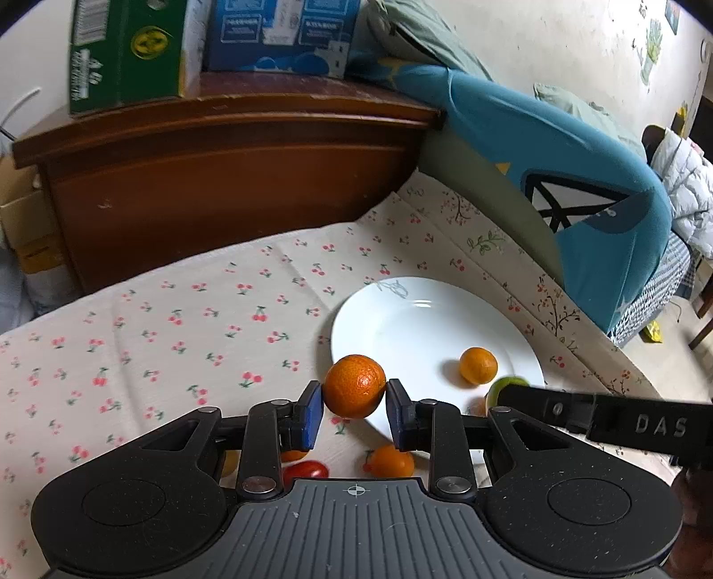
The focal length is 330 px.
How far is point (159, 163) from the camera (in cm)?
26.4
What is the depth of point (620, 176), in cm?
20.8
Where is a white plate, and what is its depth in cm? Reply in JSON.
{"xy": [412, 324], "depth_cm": 31.6}
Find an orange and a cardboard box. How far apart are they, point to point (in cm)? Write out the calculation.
Orange: at (355, 385), depth: about 13.9 cm
Cardboard box: at (305, 37), depth: about 39.3 cm
Difference across the image: about 46.7 cm
Depth difference = 39.3 - 13.9 = 25.4 cm
Straight-line distance = sqrt(difference across the image^2 + depth difference^2) = sqrt(46.7^2 + 25.4^2) = 53.2 cm
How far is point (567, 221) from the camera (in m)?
0.264
